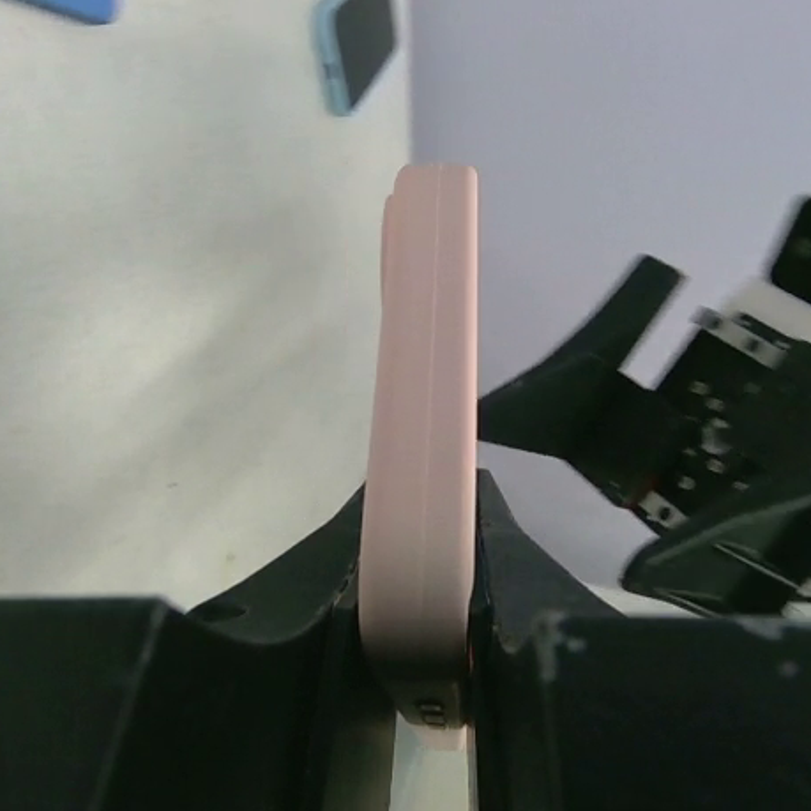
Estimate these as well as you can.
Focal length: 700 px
> I need to know which of the pink phone case near (419, 502) and the blue-edged phone near (357, 37) is farther from the camera. Tell me briefly.
The blue-edged phone is further away.
> Estimate the pink phone case near (419, 502)'s real width, not how big it looks in the image. Tell me briefly.
I'd put it at 1.3 centimetres.
> Estimate how far the pink phone case near (419, 502) lies from the blue-edged phone near (357, 37) in the physical scene. Tell me briefly.
Around 51.7 centimetres.
> Length of the pink phone case near (419, 502) (longest side)? Tell me briefly.
Somewhere around 8.5 centimetres.
